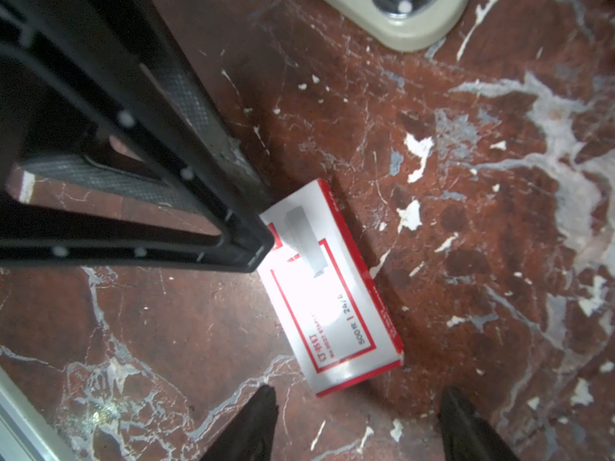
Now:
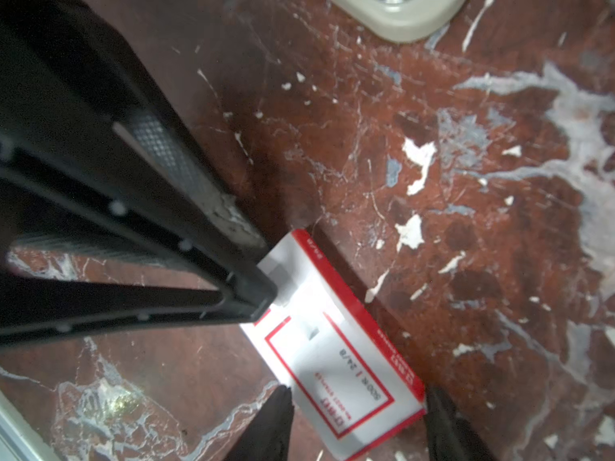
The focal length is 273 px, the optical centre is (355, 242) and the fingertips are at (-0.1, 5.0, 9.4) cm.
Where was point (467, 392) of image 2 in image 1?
[459, 360]
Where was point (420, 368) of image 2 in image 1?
[417, 339]
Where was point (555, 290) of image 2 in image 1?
[536, 266]
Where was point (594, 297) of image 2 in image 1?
[568, 272]
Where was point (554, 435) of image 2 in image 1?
[535, 397]
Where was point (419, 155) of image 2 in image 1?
[418, 148]
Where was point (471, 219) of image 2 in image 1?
[463, 203]
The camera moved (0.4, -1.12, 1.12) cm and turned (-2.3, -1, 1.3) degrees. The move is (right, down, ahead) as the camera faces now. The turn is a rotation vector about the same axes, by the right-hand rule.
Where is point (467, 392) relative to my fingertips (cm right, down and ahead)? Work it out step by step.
Match in image 1: (459, 360)
Lens distortion: small
Without the rotation = (459, 360) rotated by (2.3, 1, -1.3) degrees = (465, 346)
Disparity in y = 346 - 392 = -46 px
Pixels from centre = 346 - 242 = 104 px
Depth = (focal length · move down - pixels from centre · move ahead) / disparity = (273 · (-1.12) - 104 · 1.12) / (-46) = (-305.76 - 116.48) / (-46) = -422.24 / (-46) = 9.2 cm
Right of the camera ≈ 3.8 cm
Down from the camera ≈ 4.7 cm
From the fingertips = (right, down, depth) - fingertips = (3.8, 4.7, 9.2) - (-0.1, 5.0, 9.4) = (3.9, -0.3, -0.2) cm
Would closing now pinch that exact spot? maybe
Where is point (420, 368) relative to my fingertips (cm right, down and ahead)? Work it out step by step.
Match in image 1: (417, 339)
Lens distortion: small
Without the rotation = (417, 339) rotated by (2.3, 1, -1.3) degrees = (423, 326)
Disparity in y = 326 - 368 = -42 px
Pixels from centre = 326 - 242 = 84 px
Depth = (focal length · move down - pixels from centre · move ahead) / disparity = (273 · (-1.12) - 84 · 1.12) / (-42) = (-305.76 - 94.08) / (-42) = -399.84 / (-42) = 9.5 cm
Right of the camera ≈ 2.3 cm
Down from the camera ≈ 4.1 cm
From the fingertips = (right, down, depth) - fingertips = (2.3, 4.1, 9.5) - (-0.1, 5.0, 9.4) = (2.4, -0.9, 0.1) cm
Would closing now pinch that exact spot? maybe
